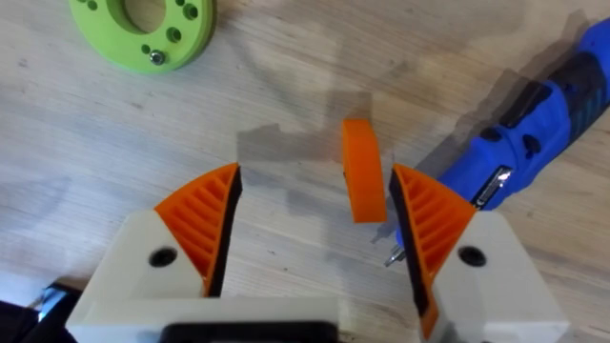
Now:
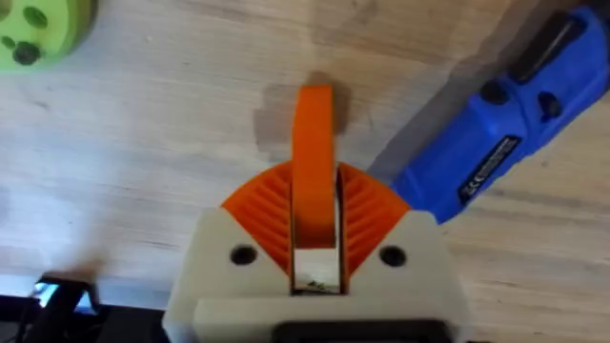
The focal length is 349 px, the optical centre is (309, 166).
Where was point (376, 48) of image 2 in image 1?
[403, 96]
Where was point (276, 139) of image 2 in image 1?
[315, 161]
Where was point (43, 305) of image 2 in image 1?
[41, 317]
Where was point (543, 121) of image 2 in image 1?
[528, 157]
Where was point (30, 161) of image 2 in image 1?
[103, 154]
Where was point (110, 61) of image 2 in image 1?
[204, 79]
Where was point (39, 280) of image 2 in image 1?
[49, 286]
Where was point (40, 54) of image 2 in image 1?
[165, 61]
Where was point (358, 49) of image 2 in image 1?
[390, 95]
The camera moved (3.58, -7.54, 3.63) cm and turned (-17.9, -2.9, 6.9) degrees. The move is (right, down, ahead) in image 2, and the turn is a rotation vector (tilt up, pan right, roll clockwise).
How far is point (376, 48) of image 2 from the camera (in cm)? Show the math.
Same point in image 1: (403, 96)
Lens distortion: small
With the camera's turn undone = (403, 96) rotated by (17.9, 2.9, -6.9) degrees = (418, -46)
Disparity in y = -46 - 48 = -94 px
Pixels from centre = -46 - 166 = -212 px
Depth = (focal length × move down - pixels from centre × move ahead) / disparity = (349 × (-7.54) - (-212) × 3.63) / (-94) = (-2631.46 - (-769.56)) / (-94) = -1861.9 / (-94) = 19.8 cm
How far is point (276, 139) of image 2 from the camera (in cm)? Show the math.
Same point in image 1: (315, 161)
Lens distortion: small
With the camera's turn undone = (315, 161) rotated by (17.9, 2.9, -6.9) degrees = (326, 46)
Disparity in y = 46 - 139 = -93 px
Pixels from centre = 46 - 166 = -120 px
Depth = (focal length × move down - pixels from centre × move ahead) / disparity = (349 × (-7.54) - (-120) × 3.63) / (-93) = (-2631.46 - (-435.6)) / (-93) = -2195.86 / (-93) = 23.6 cm
